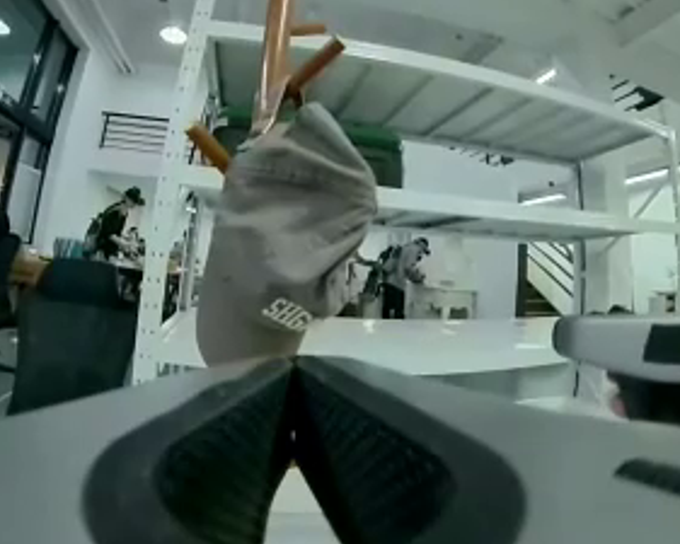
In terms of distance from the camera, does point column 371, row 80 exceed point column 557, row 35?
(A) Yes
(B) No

B

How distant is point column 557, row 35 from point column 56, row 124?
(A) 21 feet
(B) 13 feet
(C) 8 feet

A

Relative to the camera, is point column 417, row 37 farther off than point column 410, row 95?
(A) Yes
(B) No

A

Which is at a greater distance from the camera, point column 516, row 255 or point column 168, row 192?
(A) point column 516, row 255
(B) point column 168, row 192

A

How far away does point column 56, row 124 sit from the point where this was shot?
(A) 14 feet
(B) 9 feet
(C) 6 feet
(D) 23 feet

A

